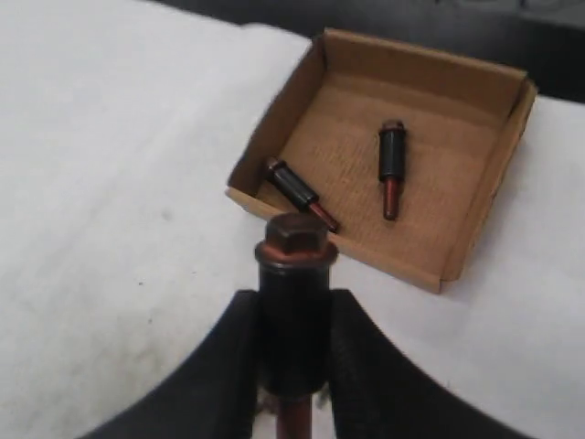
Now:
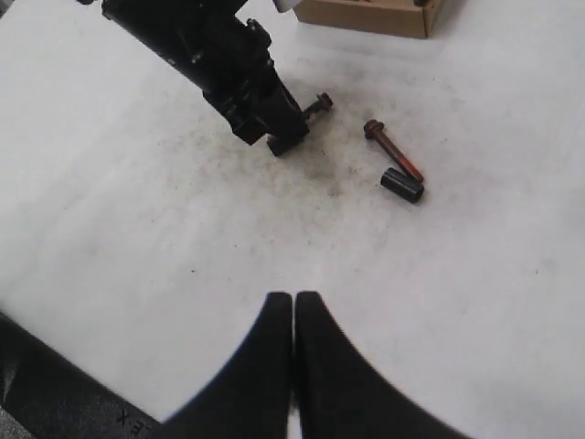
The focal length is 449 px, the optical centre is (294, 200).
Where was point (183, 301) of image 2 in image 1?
out of view
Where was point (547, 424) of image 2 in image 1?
out of view
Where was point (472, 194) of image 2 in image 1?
out of view
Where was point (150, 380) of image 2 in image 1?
out of view
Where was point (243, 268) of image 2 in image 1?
out of view
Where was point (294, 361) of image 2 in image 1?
on the gripper
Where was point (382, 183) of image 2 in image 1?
out of view
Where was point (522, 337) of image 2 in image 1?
out of view
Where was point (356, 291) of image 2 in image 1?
out of view
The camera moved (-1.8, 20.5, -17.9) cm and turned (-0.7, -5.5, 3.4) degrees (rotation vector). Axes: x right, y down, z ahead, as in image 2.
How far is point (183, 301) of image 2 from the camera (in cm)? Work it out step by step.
Same point in image 1: out of view, so can't triangulate
Estimated depth ≈ 41.6 cm
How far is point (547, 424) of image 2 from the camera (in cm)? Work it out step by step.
Same point in image 1: out of view, so can't triangulate
Estimated depth ≈ 29.6 cm
